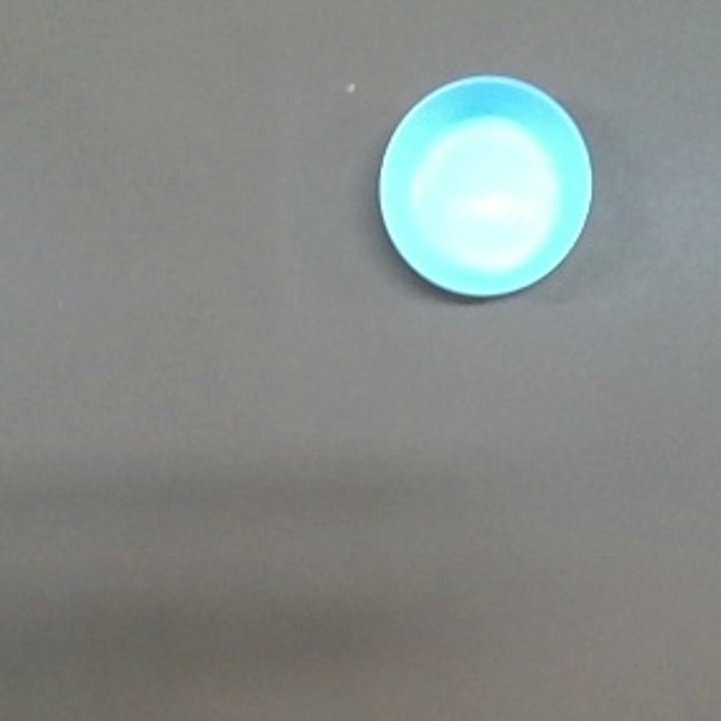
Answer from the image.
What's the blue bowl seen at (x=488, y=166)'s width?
approx. 123 mm
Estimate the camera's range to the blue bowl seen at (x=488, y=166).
approx. 593 mm
